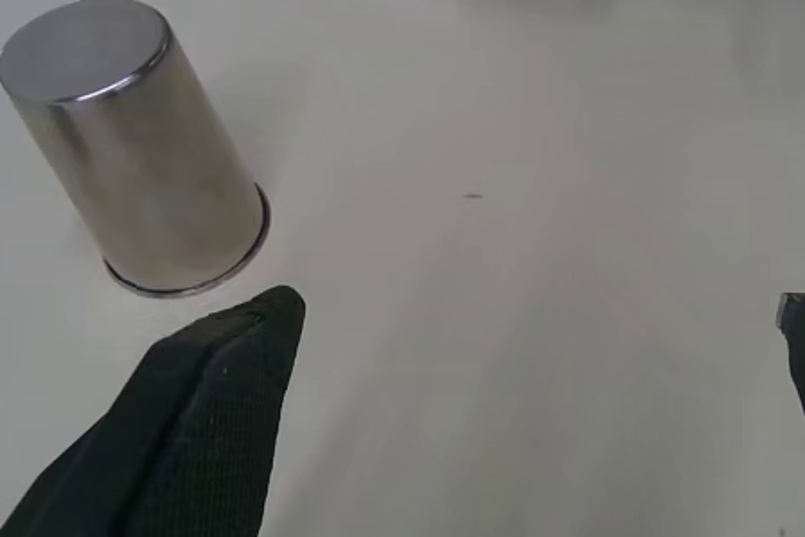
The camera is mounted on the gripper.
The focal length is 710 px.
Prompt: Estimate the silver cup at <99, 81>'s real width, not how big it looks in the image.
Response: roughly 0.047m

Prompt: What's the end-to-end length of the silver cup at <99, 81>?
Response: roughly 0.095m

